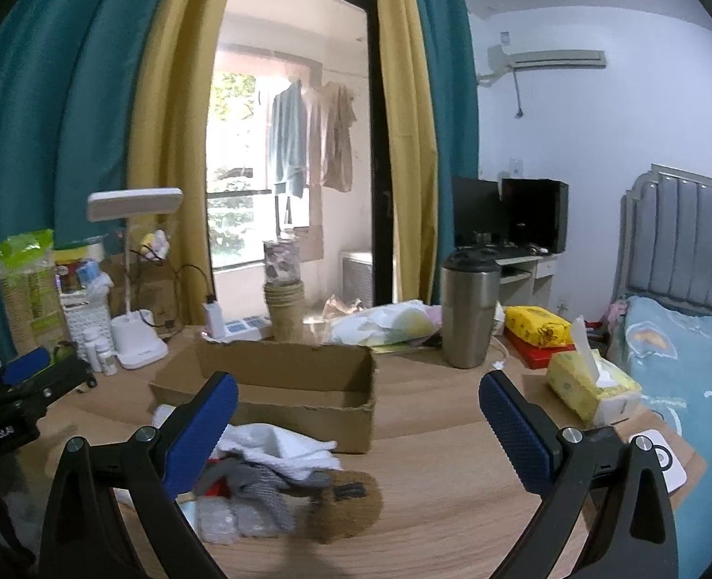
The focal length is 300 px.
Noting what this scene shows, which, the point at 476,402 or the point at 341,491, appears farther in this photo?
the point at 476,402

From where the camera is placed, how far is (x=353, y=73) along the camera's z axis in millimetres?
1524

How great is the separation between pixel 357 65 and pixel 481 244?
4.506 ft

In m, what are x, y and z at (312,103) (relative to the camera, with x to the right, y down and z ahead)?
(-0.289, -1.227, 1.671)

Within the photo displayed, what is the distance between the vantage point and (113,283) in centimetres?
45.2

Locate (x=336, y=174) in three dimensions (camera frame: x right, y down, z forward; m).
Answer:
(-0.120, -0.703, 1.724)

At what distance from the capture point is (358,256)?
8.802 feet

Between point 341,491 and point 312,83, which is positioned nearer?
point 341,491

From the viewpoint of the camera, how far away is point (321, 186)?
73.15 inches

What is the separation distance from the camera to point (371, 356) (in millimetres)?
357

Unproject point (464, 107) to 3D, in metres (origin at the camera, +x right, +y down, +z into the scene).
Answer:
(0.630, -1.053, 1.400)

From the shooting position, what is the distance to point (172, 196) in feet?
1.182

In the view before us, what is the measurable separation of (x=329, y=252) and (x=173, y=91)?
2283mm

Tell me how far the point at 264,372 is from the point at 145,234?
41.7 cm

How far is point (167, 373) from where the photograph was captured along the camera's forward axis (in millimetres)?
311

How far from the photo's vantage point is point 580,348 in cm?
27.5

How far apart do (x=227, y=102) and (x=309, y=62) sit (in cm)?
62.2

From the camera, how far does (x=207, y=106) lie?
1.856 feet

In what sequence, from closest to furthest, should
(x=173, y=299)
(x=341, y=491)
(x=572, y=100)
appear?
(x=341, y=491) → (x=173, y=299) → (x=572, y=100)

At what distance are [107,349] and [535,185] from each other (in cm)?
205.2

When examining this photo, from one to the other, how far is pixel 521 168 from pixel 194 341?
83.22 inches

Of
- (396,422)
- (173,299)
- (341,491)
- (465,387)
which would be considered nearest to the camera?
(341,491)

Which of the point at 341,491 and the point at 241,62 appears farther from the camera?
the point at 241,62
